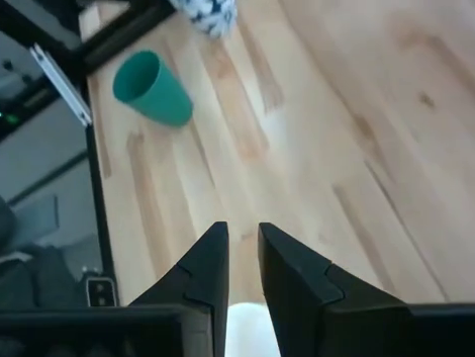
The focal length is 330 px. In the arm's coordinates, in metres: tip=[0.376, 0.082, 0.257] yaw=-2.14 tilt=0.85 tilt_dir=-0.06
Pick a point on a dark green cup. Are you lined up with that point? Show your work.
Dark green cup: at (162, 90)
Going straight down, the gripper lands at: (357, 279)
Error right in the image ≈ -0.189 m
Error up in the image ≈ 0.226 m
Image right, in the arm's axes = (cos(yaw), sin(yaw)) = (cos(-2.14), sin(-2.14)) = (-0.539, -0.842)
Image up, in the arm's axes = (-sin(yaw), cos(yaw)) = (0.842, -0.539)
Move = error right · image right + error up · image up = -0.189 · (-0.539, -0.842) + 0.226 · (0.842, -0.539) = (0.292, 0.037) m
New position = tip + move = (0.376, 0.082) + (0.292, 0.037) = (0.668, 0.119) m
Length of the move = √(0.292² + 0.037²) = 0.294 m
Lined up (within 0.02 m)? 0.294 ≥ 0.02, so no
